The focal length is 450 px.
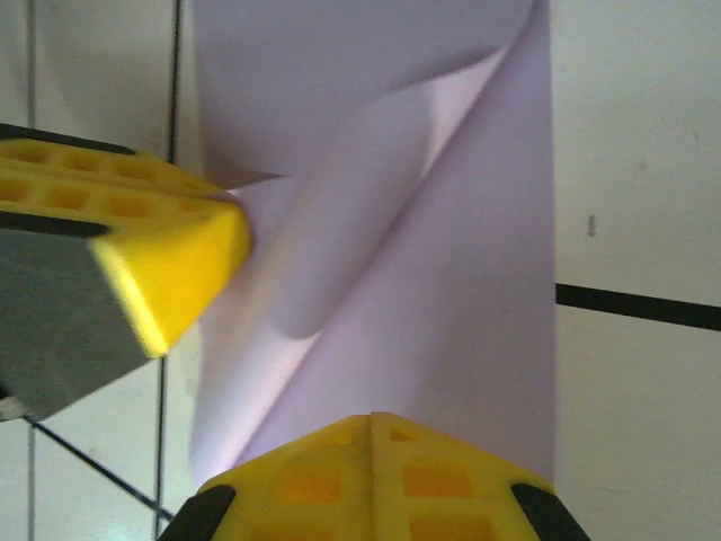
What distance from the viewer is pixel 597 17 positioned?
0.08 metres

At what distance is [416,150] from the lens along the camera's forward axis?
0.10 m

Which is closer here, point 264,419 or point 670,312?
point 670,312

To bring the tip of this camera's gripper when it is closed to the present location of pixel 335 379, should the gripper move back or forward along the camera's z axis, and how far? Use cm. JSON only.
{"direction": "forward", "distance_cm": 2.2}

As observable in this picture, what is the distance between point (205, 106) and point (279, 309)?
0.221 ft

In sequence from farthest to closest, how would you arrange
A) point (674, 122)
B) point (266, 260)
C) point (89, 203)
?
point (266, 260), point (89, 203), point (674, 122)

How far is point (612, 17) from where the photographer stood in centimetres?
7.8

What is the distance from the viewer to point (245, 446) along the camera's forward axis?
0.14 m

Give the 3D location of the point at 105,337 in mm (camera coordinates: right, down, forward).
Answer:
(-58, 14, 100)

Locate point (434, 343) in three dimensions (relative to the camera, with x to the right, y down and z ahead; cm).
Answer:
(1.7, 1.5, 9.9)

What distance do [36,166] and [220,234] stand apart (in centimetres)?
4.5

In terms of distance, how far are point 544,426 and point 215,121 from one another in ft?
0.39

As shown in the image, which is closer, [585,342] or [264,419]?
[585,342]

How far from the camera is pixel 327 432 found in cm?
8.1

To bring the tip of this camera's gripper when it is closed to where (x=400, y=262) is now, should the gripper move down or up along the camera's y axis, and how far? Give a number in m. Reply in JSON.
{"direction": "up", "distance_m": 0.037}

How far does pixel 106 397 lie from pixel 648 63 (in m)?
0.20

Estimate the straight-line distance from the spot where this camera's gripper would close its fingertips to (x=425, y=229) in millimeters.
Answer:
47

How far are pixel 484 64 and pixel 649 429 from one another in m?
0.08

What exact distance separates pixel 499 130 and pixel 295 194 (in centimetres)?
5.4

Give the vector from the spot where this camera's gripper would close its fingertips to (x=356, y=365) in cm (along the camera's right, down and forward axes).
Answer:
(-0.3, -1.2, 1.8)

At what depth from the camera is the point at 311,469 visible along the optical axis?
71 mm

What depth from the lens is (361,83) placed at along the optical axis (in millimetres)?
106

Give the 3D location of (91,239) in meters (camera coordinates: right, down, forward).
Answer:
(-0.053, -0.007, 0.087)

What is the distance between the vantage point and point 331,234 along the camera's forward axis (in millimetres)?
111

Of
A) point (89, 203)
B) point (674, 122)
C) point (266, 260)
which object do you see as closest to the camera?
point (674, 122)

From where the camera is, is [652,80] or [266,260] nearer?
[652,80]

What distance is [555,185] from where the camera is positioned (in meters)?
0.08
